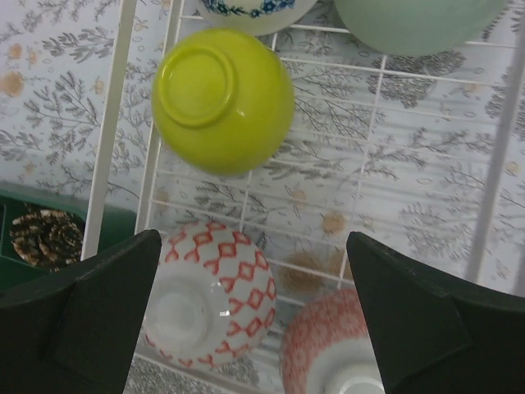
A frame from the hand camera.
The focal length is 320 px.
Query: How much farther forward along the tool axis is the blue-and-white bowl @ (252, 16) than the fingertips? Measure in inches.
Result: 6.6 in
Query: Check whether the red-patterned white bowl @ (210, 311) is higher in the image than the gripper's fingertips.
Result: no
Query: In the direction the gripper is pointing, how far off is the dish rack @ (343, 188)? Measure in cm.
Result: 10.8 cm
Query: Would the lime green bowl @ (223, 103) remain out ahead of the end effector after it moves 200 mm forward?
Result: no
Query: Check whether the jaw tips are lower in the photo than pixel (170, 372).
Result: no
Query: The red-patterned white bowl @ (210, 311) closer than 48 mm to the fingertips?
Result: no
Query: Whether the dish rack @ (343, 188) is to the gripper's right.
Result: yes
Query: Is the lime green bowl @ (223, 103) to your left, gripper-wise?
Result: yes
